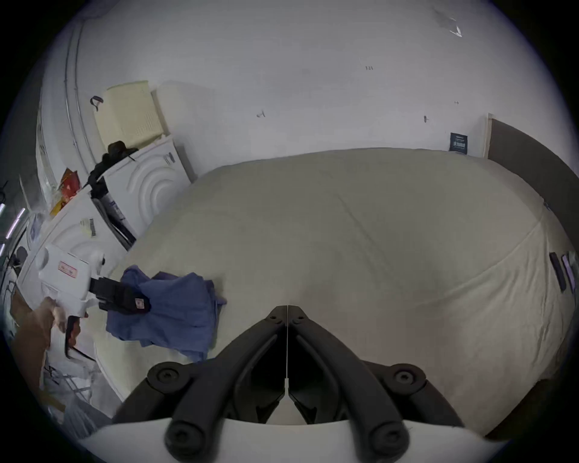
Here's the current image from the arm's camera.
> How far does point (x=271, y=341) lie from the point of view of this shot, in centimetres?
around 6.8 cm
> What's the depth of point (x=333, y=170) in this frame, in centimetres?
around 61.4 cm
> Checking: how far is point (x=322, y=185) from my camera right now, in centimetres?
around 53.1 cm
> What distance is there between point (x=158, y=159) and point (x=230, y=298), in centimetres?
around 101.0 cm
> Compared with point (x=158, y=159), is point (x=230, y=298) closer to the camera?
yes
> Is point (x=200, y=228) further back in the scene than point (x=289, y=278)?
yes
